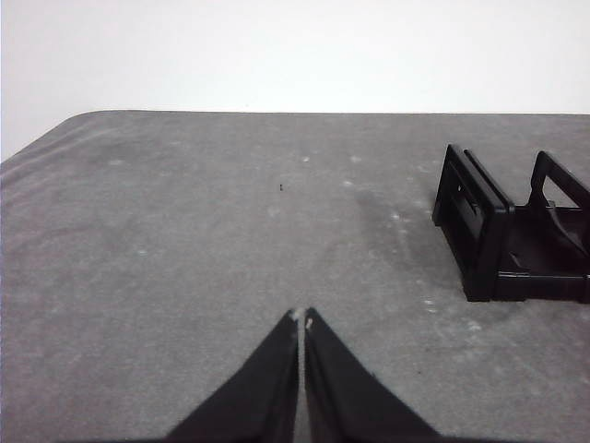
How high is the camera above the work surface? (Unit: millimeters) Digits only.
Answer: 214
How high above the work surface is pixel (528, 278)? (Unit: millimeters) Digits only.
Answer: 20
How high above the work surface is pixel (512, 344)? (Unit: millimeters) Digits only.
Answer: 0
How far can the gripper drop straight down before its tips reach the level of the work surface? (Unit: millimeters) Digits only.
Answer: 124
